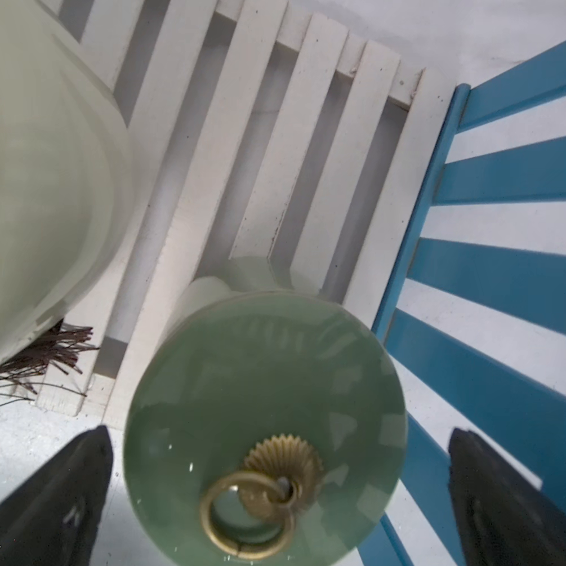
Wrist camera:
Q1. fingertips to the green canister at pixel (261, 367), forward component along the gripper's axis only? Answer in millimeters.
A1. Still 8 millimeters.

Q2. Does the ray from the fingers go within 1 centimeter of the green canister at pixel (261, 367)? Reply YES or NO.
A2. NO.

